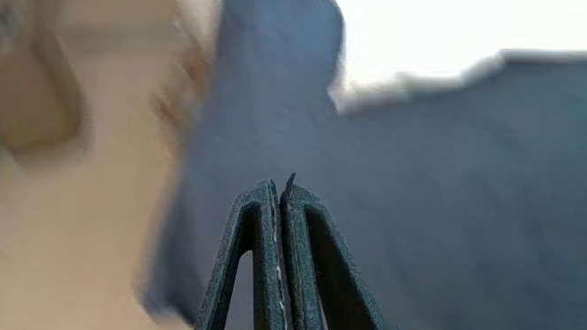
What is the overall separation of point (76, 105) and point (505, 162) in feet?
4.09

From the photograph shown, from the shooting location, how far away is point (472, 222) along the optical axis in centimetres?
37.9

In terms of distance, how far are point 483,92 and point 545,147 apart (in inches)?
1.94

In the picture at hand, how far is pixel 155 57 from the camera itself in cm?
159.8

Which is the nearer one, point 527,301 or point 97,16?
point 527,301

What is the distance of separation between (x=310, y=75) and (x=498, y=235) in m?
0.16

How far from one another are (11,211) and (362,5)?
1189mm

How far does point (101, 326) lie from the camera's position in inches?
45.03

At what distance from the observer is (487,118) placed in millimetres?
372

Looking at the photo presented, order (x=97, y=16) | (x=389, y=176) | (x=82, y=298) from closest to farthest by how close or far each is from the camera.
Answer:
(x=389, y=176) < (x=82, y=298) < (x=97, y=16)

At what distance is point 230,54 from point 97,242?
92.8 centimetres

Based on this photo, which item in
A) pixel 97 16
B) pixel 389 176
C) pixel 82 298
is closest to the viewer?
pixel 389 176

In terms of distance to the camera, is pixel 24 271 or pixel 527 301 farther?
pixel 24 271

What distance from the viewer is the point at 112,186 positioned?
1353mm

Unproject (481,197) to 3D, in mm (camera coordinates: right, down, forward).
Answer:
(115, 21, 373)

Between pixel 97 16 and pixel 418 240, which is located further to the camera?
pixel 97 16

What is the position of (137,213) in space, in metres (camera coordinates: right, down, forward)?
(-0.358, 0.112, 1.303)

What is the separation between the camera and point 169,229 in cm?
45.2

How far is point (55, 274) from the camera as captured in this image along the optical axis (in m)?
1.23

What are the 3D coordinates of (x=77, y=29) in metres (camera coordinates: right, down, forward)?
(-0.641, -0.400, 1.698)

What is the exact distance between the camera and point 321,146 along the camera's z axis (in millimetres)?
385

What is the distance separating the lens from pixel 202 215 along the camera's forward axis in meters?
0.42

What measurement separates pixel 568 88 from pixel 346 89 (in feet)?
0.43
